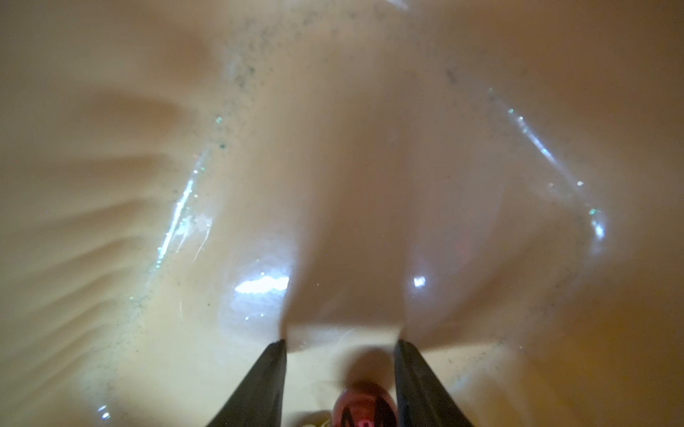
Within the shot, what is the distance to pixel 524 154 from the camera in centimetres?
7.0

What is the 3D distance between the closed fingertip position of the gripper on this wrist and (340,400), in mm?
24

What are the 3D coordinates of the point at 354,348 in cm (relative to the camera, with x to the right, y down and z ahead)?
(0.6, 4.9, 9.9)

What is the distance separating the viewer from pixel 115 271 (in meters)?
0.080

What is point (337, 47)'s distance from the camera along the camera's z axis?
62 mm

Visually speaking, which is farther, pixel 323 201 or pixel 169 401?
pixel 169 401

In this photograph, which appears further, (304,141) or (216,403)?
(216,403)

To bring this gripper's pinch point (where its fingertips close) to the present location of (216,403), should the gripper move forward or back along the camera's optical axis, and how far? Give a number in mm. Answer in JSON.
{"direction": "forward", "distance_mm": 19}

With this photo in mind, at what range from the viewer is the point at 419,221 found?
80 millimetres

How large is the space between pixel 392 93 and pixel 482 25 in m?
0.026

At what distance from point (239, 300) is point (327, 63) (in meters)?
0.083

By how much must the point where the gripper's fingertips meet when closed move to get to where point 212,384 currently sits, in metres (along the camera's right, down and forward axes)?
(-0.058, 0.020, 0.014)

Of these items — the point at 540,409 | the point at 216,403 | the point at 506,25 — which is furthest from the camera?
the point at 216,403

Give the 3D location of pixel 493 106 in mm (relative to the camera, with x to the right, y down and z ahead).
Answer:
(43, -29, 66)

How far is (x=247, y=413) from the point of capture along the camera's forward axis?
2.41 inches

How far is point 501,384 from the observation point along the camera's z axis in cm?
9.6

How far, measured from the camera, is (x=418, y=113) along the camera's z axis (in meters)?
0.068

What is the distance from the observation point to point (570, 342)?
3.36 inches

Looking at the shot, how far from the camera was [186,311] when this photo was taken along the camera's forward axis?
9.6 cm

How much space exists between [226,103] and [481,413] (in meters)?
0.142

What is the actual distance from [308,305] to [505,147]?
8.2cm

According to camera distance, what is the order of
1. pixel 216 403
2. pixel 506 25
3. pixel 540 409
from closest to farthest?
pixel 506 25, pixel 540 409, pixel 216 403

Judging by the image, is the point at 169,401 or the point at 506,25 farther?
the point at 169,401

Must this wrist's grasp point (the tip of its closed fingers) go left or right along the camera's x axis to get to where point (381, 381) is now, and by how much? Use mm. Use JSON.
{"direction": "right", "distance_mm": 18}

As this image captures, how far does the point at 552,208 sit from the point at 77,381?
0.189 meters

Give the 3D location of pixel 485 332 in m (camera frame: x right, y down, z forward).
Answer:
(0.057, 0.041, 0.093)

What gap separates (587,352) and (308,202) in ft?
0.347
